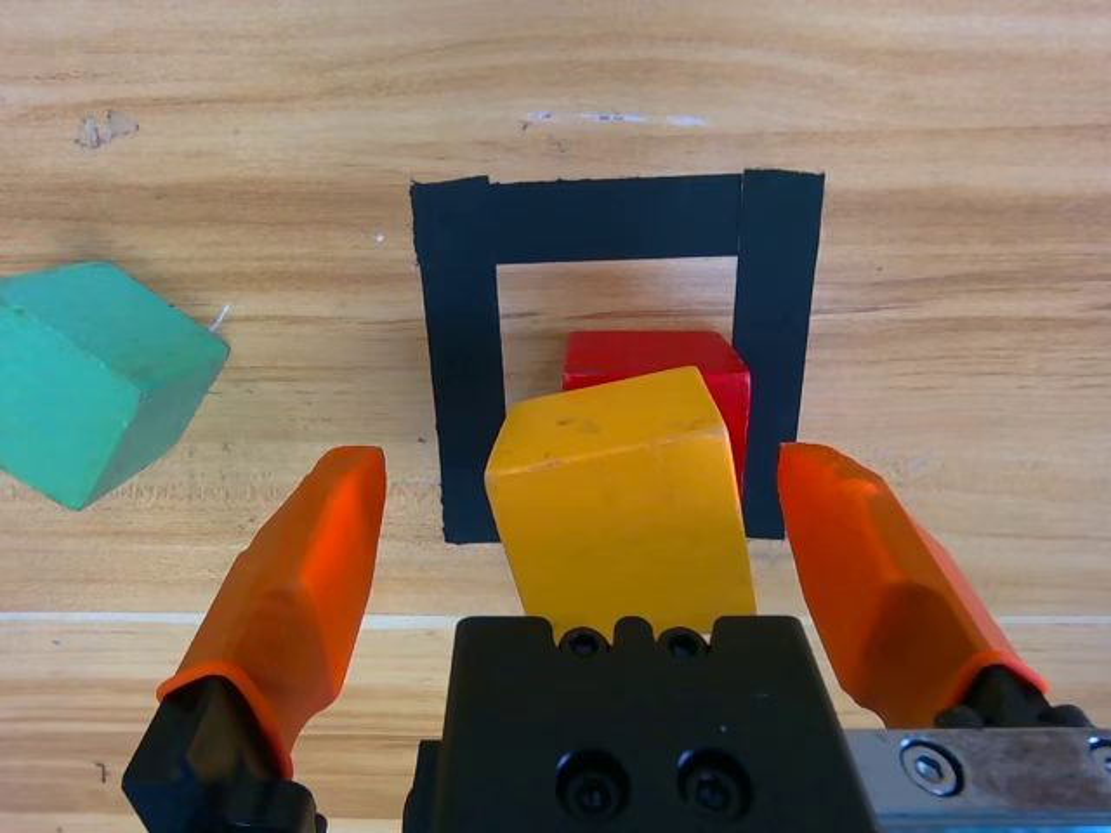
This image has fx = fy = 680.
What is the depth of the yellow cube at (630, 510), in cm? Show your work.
True span ≈ 4.0 cm
Edge pixels: (501, 532), (737, 492)
Span in pixels = √((737 - 501)² + (532 - 492)²) = 239 px
Depth = focal length × true span / span in pixels = 680 × 4.0 / 239 = 11.4 cm
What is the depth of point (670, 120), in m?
0.163
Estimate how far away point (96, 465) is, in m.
0.158
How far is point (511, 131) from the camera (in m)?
0.166
